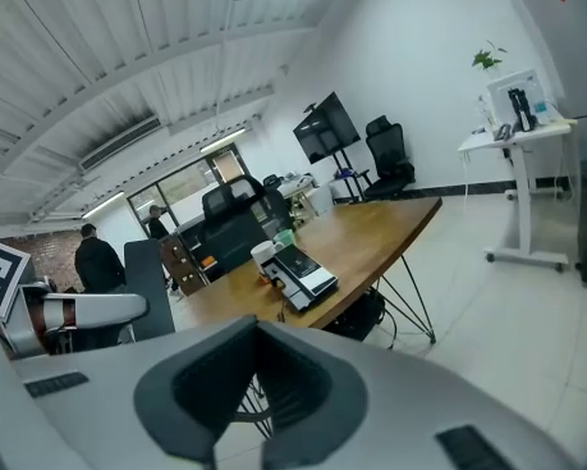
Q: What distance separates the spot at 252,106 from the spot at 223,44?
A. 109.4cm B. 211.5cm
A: B. 211.5cm
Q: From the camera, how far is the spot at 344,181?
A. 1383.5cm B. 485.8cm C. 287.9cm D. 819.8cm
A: C. 287.9cm
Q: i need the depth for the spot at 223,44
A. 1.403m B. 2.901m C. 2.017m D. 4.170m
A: A. 1.403m
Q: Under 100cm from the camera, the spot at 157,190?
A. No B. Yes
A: A. No
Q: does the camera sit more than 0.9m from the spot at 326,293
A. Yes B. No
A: B. No
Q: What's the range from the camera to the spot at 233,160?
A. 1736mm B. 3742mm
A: B. 3742mm
